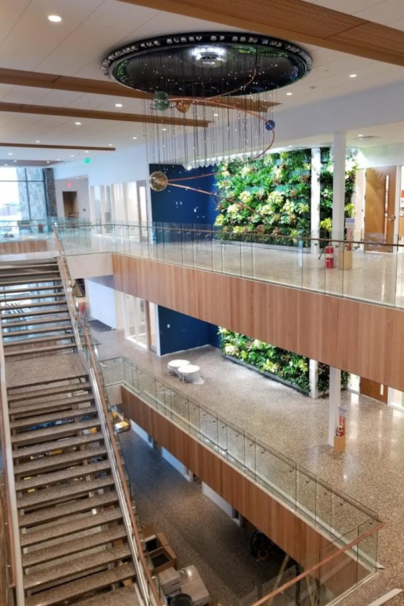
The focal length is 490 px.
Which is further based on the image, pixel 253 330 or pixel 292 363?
pixel 292 363

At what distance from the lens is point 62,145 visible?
17281mm

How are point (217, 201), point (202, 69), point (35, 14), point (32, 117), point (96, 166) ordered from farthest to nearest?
point (96, 166)
point (217, 201)
point (32, 117)
point (202, 69)
point (35, 14)

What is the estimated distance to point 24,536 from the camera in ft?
23.4

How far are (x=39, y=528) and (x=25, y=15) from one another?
6841 mm

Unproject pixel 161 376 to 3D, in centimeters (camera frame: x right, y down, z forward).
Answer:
(-136, 243, 1633)

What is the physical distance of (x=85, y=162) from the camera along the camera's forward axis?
23.1 metres

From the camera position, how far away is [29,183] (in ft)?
89.6

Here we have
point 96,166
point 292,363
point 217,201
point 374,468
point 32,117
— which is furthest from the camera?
point 96,166

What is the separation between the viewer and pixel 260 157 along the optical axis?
15.1 m

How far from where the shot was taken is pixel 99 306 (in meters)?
23.6

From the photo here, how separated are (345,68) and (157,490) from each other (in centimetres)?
1128

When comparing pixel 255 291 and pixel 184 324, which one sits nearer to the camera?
pixel 255 291

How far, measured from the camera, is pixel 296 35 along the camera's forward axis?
220 inches

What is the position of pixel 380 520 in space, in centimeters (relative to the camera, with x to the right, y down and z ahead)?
(255, 311, 702)

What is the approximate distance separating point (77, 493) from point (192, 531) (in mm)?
5364

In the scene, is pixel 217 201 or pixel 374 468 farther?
pixel 217 201

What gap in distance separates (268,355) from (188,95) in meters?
8.64

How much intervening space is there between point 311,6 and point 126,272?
1116 cm

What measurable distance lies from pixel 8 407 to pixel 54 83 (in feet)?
18.6

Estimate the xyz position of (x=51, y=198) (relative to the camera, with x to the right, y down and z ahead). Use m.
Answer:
(-8.57, -5.96, 27.95)

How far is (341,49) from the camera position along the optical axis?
6.14m

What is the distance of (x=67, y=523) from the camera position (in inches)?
291
